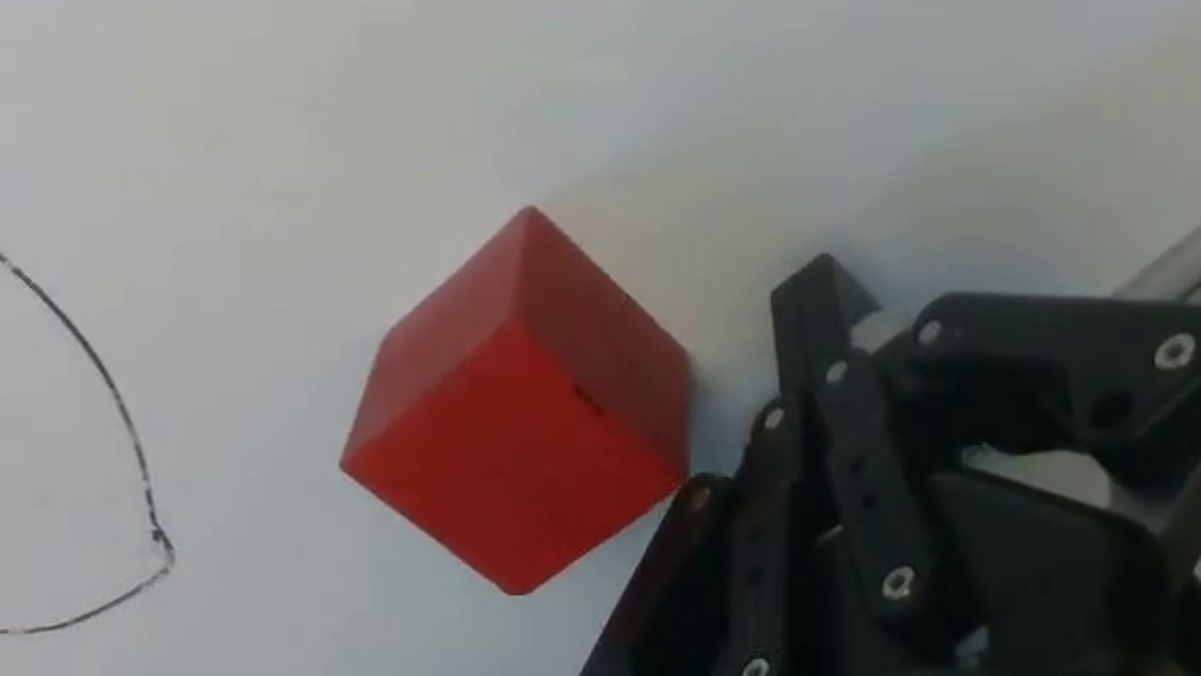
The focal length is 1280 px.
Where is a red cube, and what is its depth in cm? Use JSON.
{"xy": [520, 424], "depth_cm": 23.9}
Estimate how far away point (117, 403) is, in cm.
30.0
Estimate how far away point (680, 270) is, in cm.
27.8
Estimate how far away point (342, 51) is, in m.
0.249
